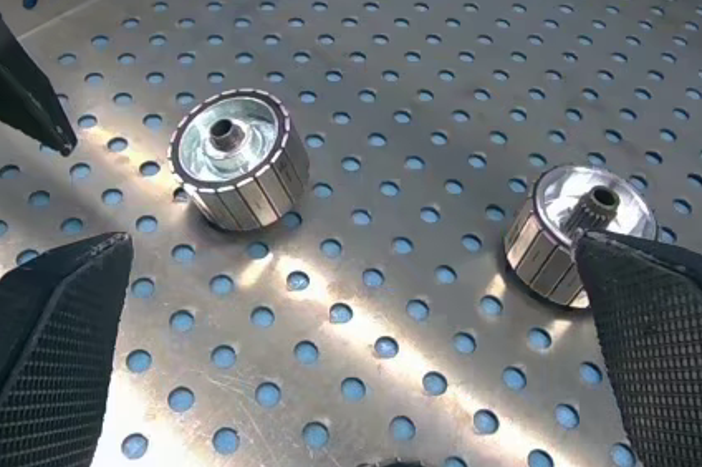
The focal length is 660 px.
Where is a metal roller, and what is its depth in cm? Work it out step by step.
Location: (239, 153)
Edge pixels: (208, 100), (273, 223)
Apparent size = √((273 - 208)² + (223 - 100)²) = 139 px
Actual size ≈ 4.4 cm
Depth = focal length · actual size / apparent size = 660 · 4.4 / 139 = 20.9 cm
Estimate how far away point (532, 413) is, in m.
0.183
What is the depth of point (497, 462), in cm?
17.4
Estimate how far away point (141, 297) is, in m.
0.194
